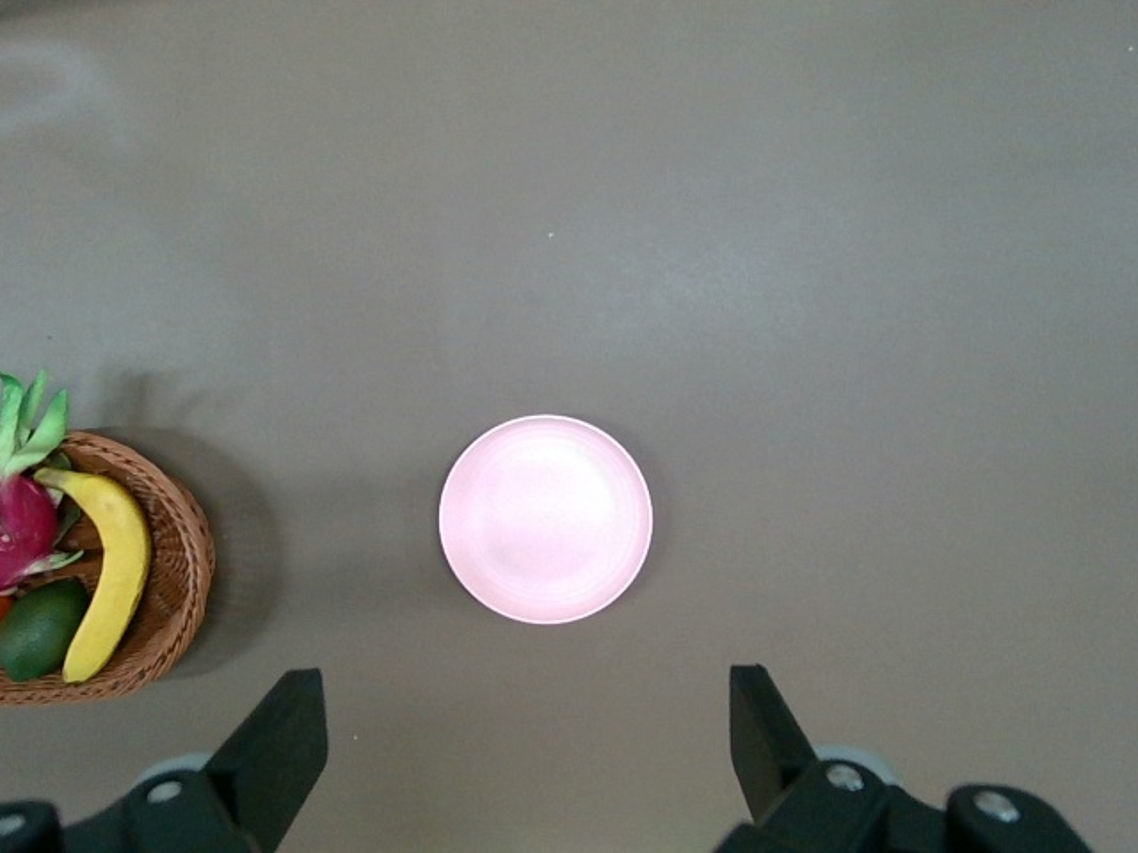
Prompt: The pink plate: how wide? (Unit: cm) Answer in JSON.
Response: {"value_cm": 20}

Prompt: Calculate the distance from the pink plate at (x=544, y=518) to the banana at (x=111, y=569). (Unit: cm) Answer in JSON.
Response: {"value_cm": 39}

